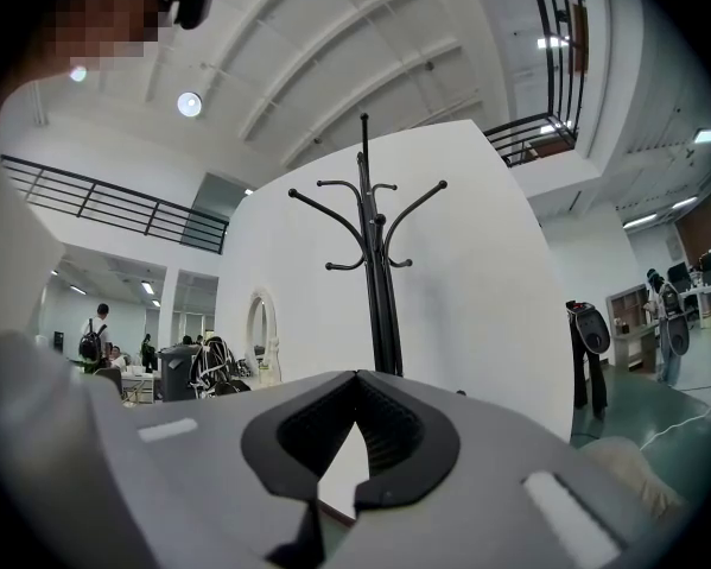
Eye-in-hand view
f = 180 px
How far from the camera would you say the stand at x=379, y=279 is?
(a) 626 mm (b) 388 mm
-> b
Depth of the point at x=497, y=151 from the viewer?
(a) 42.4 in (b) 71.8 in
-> b
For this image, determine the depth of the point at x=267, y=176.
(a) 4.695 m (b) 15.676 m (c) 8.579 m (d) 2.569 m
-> a
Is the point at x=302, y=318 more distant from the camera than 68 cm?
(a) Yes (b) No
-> a
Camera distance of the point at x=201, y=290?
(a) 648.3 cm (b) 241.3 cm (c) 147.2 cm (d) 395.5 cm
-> d
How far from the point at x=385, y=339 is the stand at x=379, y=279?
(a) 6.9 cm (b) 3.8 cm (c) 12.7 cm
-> c
